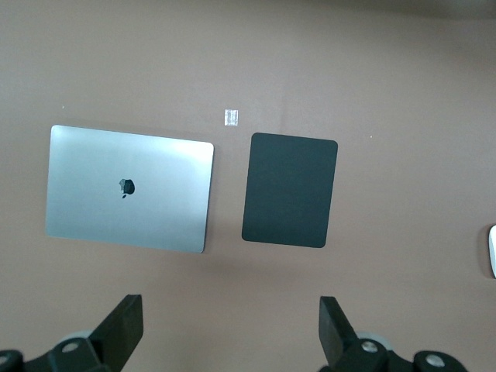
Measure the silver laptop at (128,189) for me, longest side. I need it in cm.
I make the silver laptop at (128,189) about 30.6cm.
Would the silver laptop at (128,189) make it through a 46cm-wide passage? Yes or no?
yes
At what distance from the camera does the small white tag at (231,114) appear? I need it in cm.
Somewhere near 56.0cm.
